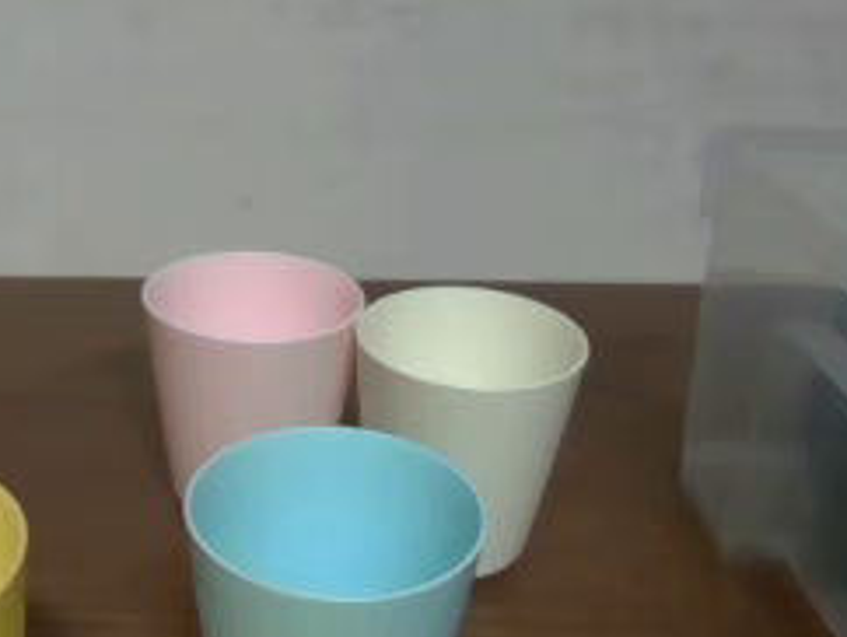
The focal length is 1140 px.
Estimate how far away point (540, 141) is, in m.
0.571
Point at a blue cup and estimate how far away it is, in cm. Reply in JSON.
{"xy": [334, 519], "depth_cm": 32.2}
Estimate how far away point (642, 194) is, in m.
0.590
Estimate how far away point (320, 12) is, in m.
0.531
